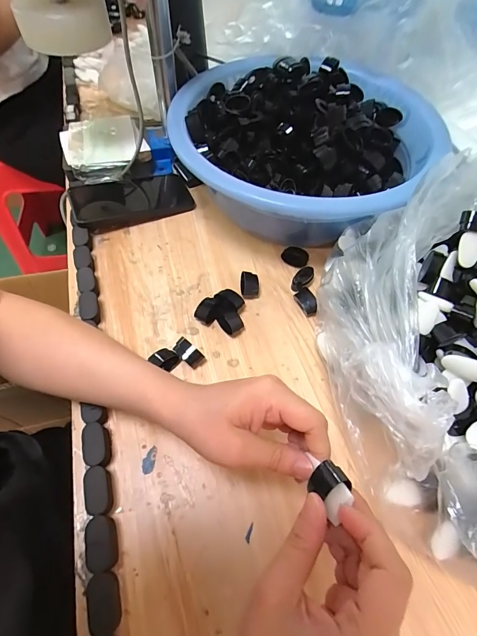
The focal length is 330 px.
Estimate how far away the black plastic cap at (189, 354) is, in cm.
35.4
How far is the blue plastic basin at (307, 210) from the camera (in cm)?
46.5
